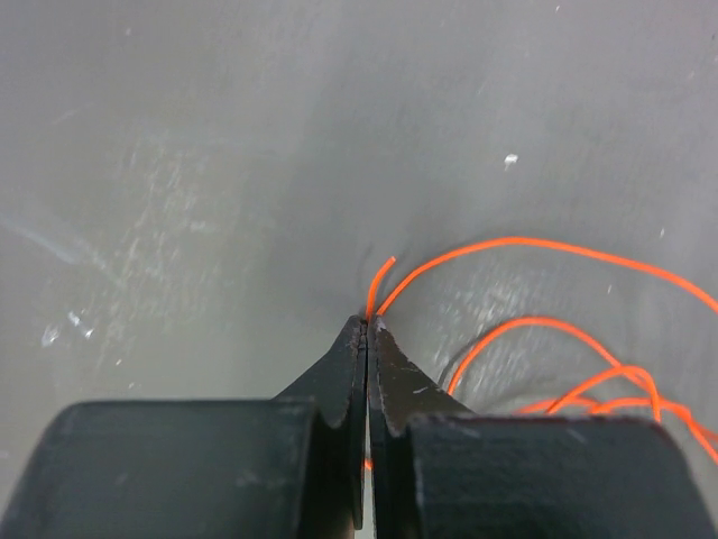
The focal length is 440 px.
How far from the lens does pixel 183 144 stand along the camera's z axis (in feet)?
0.461

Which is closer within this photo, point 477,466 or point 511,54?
point 477,466

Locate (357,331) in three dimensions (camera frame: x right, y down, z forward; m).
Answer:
(-0.002, 0.018, 0.126)

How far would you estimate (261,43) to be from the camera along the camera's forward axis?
0.139 meters

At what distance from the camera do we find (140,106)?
138 millimetres

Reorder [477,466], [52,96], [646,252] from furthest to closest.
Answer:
1. [646,252]
2. [52,96]
3. [477,466]

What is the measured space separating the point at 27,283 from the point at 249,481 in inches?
5.96

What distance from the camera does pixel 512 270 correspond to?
154 mm

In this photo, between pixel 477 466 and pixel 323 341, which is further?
pixel 323 341

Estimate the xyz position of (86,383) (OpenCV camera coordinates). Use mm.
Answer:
(-94, 38, 147)

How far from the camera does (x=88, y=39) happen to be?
0.135 meters

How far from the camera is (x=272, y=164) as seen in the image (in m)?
0.144

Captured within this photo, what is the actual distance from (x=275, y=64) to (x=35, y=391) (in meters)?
0.135

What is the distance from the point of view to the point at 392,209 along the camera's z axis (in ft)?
0.487

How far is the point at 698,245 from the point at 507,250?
73mm

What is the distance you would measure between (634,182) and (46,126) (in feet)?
0.648

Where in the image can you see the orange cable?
(505, 243)

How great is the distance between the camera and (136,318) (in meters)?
0.146
